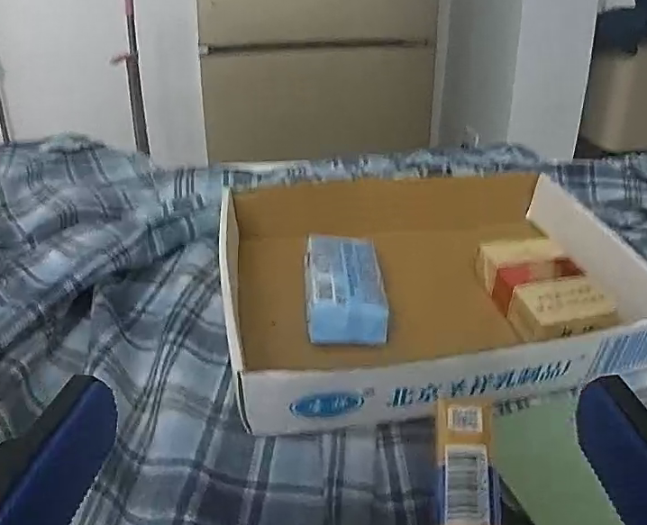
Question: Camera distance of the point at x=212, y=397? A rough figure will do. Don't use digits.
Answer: twenty-six centimetres

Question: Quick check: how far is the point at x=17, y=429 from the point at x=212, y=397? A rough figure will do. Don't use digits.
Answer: ten centimetres

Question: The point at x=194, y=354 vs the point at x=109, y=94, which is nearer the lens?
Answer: the point at x=194, y=354

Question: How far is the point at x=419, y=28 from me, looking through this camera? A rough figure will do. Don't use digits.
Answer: one hundred twelve centimetres

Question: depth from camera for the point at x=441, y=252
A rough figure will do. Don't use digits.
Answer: thirty-eight centimetres

